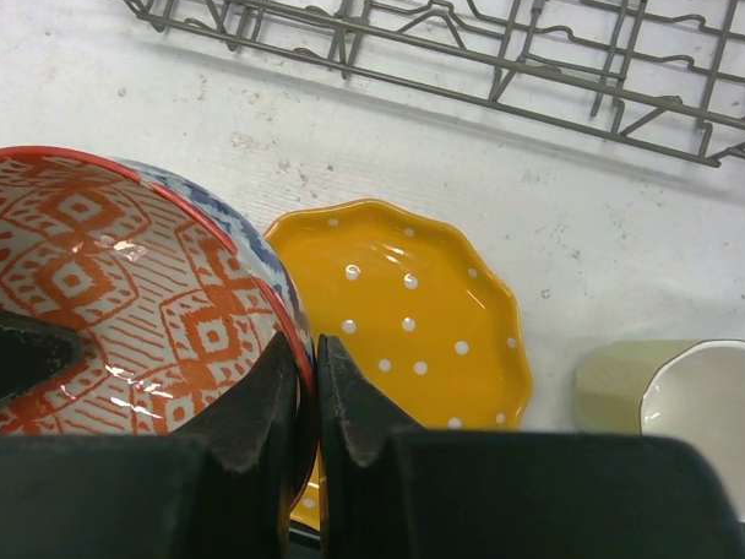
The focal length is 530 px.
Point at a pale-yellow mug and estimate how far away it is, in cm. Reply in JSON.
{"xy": [718, 395], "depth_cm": 26.2}
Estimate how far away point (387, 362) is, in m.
0.32
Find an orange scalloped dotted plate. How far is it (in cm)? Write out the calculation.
Position in the image: (401, 291)
Endpoints: (301, 212), (527, 400)
Apparent size = sqrt((527 - 301)**2 + (400 - 212)**2) = 294 px
Real size ~ 16.9 cm
Depth = focal length * real size / apparent size = 530 * 16.9 / 294 = 30.5 cm
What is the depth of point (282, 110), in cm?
38.5
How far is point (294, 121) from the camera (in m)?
0.38
